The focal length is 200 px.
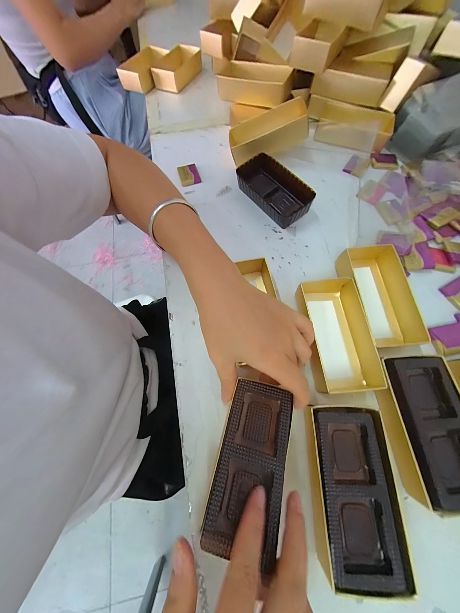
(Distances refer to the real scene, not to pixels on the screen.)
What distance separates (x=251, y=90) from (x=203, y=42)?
23.4 centimetres

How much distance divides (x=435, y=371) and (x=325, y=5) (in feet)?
1.981

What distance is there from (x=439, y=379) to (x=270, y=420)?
16.0 cm

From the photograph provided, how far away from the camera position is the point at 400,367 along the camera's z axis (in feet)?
0.627

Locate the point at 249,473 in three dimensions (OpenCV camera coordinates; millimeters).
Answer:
(15, 129, 156)

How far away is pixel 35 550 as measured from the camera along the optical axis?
14.5cm

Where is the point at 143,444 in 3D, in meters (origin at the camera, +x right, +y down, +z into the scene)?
(-0.126, 0.202, 0.294)

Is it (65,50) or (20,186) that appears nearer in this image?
(20,186)

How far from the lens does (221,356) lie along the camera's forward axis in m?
0.175

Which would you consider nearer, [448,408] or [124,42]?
[448,408]

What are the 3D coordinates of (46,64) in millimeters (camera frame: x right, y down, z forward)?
(-561, -740, 619)

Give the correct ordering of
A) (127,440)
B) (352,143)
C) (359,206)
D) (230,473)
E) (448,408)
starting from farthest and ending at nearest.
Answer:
(352,143)
(359,206)
(127,440)
(448,408)
(230,473)

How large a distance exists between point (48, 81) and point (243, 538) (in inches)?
45.59

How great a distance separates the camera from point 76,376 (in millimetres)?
197

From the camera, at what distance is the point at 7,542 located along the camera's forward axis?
132 millimetres

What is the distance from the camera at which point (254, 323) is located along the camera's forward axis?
0.521 ft

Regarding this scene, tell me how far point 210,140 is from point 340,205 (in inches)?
10.16

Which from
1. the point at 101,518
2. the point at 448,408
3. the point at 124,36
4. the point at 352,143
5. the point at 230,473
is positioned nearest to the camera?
the point at 230,473

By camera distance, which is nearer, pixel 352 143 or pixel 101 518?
pixel 352 143

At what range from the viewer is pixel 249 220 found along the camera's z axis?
297 millimetres

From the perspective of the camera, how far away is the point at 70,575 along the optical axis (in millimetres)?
680

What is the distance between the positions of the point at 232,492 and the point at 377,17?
0.607m

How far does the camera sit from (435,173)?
0.987 ft
